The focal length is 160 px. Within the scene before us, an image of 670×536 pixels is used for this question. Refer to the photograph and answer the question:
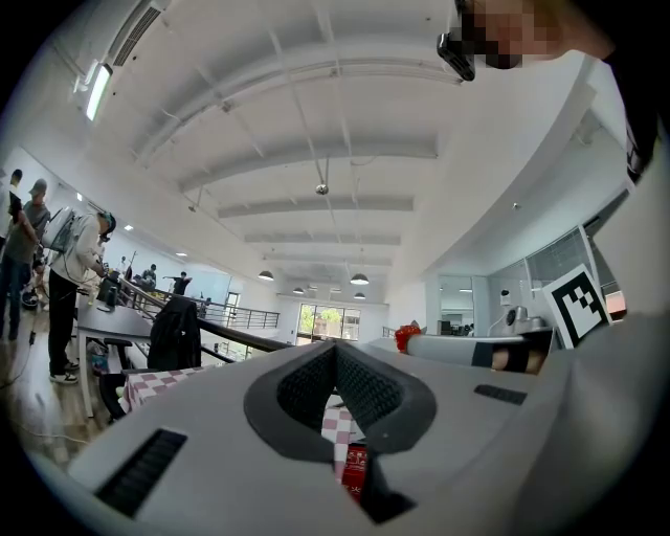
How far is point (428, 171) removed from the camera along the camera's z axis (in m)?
2.15

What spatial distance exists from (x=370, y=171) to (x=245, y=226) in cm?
379.6

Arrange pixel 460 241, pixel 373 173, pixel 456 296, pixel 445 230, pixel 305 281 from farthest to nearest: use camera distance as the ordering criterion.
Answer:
pixel 305 281, pixel 456 296, pixel 373 173, pixel 445 230, pixel 460 241

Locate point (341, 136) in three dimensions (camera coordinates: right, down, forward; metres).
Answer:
(0.135, -1.830, 1.854)

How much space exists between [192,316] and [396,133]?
293.0 cm

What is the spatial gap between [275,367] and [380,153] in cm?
261.3

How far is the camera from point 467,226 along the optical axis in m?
1.37

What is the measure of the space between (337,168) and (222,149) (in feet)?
6.68

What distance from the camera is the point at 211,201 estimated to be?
10.940 ft

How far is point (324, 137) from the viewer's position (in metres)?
1.89

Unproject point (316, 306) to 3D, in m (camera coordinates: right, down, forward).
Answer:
(-0.585, 1.498, 5.828)

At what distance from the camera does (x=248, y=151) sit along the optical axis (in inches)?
83.52

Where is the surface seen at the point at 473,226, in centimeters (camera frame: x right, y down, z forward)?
(143.9, -40.7, 126.8)

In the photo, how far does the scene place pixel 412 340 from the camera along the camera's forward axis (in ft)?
0.42

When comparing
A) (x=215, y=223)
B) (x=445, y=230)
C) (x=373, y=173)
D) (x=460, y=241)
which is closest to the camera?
(x=460, y=241)

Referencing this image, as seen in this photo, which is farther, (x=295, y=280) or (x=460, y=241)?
(x=295, y=280)

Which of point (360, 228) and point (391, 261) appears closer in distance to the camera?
point (360, 228)

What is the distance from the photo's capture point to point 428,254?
2.50 m

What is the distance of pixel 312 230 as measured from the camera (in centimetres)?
437.7

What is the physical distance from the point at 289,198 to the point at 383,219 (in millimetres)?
2208

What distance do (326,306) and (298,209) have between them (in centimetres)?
363.5

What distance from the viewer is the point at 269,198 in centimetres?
335.5

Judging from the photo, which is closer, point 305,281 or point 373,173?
point 373,173
